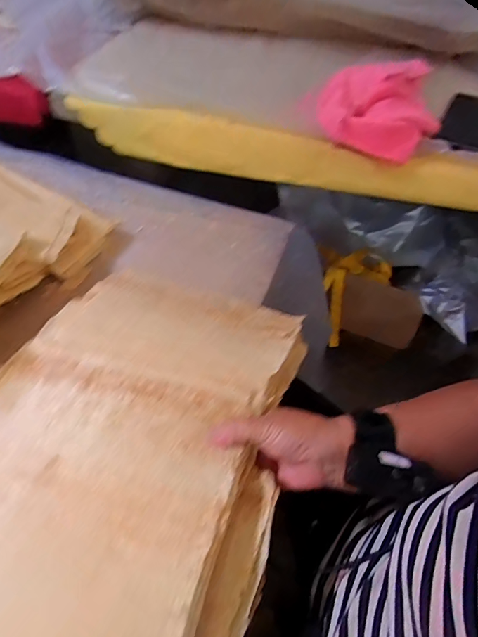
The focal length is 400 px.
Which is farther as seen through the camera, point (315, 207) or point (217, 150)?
point (315, 207)

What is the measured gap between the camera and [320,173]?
0.581m

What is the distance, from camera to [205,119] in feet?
2.009

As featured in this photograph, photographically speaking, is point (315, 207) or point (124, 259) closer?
point (124, 259)

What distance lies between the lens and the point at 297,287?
31.05 inches

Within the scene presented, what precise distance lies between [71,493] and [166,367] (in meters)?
0.151

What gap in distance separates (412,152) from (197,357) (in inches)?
17.31

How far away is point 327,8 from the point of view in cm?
60.0

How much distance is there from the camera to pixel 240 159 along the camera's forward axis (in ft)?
2.043

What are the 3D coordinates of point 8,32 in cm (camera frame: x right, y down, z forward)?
(-45.1, -56.0, 78.5)

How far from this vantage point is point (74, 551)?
0.341 metres

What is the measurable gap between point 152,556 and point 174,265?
37.9 cm

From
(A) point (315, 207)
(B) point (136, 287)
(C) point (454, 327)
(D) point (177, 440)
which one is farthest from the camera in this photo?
(A) point (315, 207)

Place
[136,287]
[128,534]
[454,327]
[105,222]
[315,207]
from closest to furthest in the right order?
[128,534], [136,287], [105,222], [454,327], [315,207]

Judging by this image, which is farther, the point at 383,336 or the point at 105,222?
the point at 383,336

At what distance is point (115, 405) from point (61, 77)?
1.881 ft

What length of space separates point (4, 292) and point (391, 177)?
0.552 meters

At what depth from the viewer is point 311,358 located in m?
0.927

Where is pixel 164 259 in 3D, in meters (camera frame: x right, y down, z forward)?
(-0.113, -0.088, 0.602)

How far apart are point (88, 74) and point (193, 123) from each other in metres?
0.217

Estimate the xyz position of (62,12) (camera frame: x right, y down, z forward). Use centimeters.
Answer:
(-36.0, -62.4, 81.6)

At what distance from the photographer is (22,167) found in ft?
2.383

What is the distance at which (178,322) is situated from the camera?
505mm
